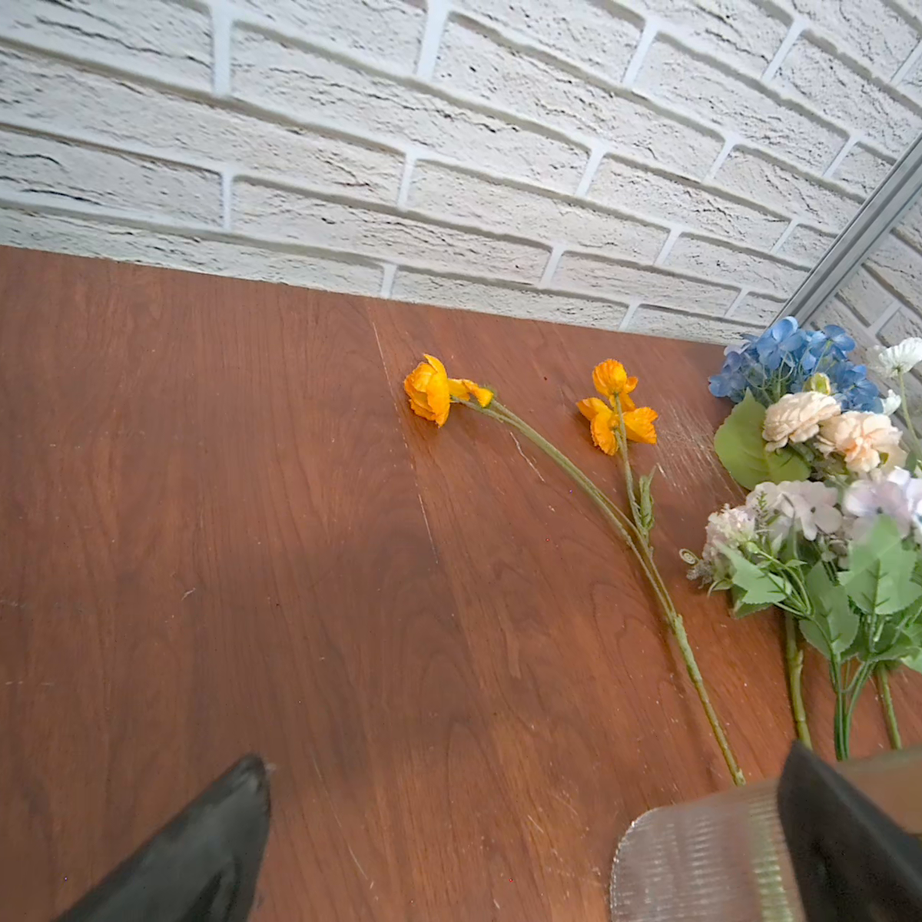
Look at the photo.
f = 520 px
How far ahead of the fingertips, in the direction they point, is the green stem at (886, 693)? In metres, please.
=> 0.236
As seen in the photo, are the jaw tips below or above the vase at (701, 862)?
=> above
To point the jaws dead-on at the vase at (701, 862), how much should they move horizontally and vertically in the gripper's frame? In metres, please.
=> right: 0.076 and down: 0.157
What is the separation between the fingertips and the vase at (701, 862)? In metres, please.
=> 0.187
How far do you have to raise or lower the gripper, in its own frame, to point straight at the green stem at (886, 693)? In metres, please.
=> down: 0.247
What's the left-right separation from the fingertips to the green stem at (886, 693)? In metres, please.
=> right: 0.290
